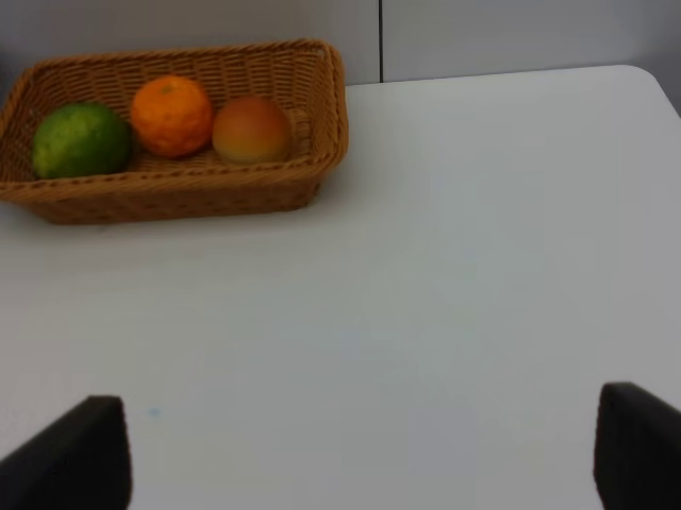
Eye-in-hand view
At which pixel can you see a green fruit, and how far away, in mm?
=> <79, 139>, 532mm
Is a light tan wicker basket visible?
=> Yes.
